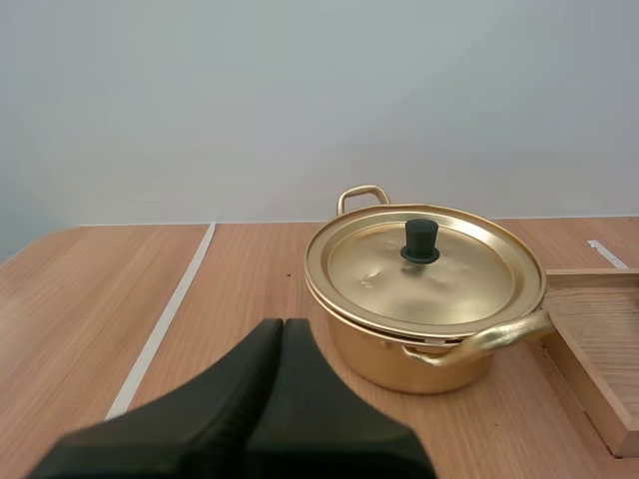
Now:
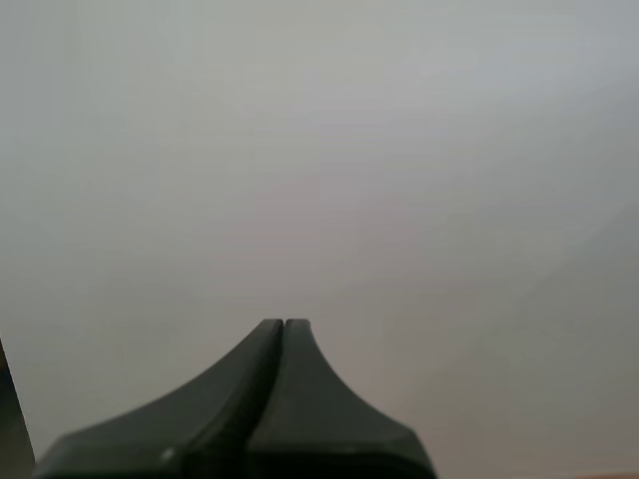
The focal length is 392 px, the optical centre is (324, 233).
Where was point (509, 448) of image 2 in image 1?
[531, 173]
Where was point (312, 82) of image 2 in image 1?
out of view
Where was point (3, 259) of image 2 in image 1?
out of view
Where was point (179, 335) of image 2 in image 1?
out of view
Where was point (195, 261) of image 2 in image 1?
out of view
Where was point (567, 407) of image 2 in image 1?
[621, 123]
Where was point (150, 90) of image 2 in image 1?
out of view
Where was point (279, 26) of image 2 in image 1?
out of view
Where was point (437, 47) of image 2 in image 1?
out of view
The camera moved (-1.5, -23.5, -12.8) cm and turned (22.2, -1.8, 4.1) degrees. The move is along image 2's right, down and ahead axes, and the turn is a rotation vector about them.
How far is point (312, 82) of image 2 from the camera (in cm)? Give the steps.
Same point in image 1: out of view, so can't triangulate
Depth by eye ≈ 50.4 cm
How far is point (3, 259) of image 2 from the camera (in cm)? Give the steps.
Same point in image 1: out of view, so can't triangulate
Depth by eye ≈ 54.8 cm
